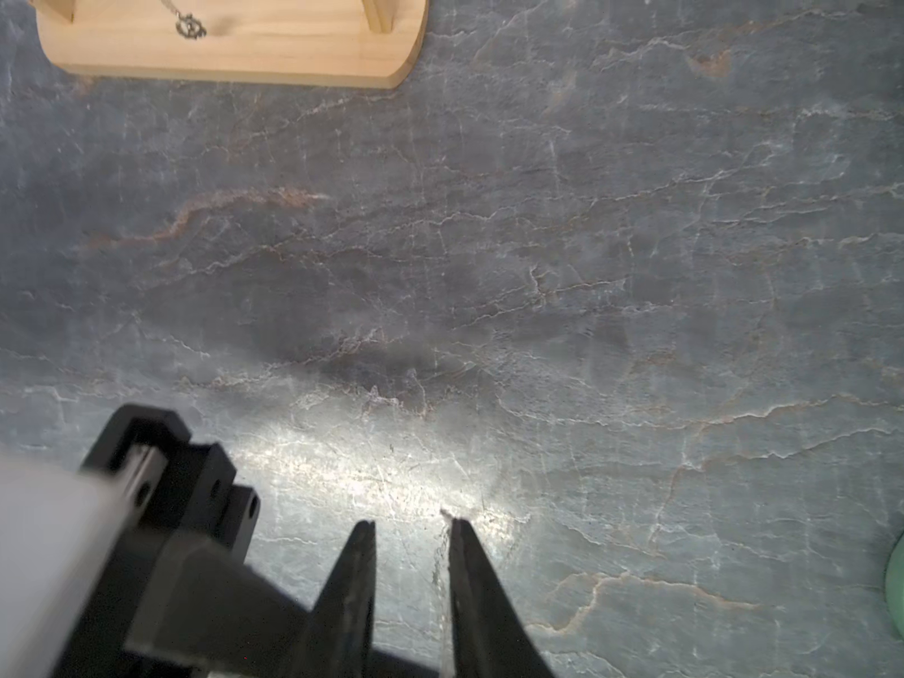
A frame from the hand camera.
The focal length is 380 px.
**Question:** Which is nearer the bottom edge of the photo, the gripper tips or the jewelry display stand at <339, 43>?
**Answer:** The gripper tips are closer to the bottom edge than the jewelry display stand at <339, 43>.

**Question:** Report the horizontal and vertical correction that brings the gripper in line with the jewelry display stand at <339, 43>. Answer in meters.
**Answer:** 0.042 metres to the left and 0.127 metres up should do it.

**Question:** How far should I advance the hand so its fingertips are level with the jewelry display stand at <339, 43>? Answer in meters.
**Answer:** 0.200 metres in the pointing direction.

